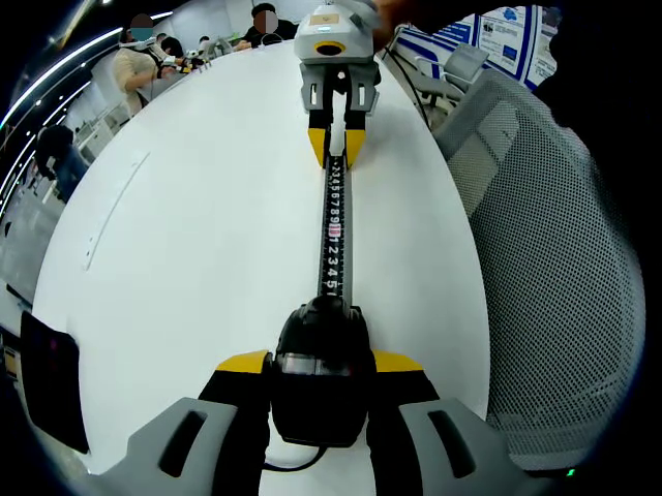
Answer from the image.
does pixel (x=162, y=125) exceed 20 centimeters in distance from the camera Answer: yep
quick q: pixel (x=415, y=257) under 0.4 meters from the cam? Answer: yep
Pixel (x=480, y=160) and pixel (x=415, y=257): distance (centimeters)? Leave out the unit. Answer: 17.1
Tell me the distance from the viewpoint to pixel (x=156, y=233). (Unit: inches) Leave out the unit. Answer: 9.1
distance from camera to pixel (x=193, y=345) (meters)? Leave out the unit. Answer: 0.165
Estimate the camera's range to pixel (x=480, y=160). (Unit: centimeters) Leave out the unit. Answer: 21.5
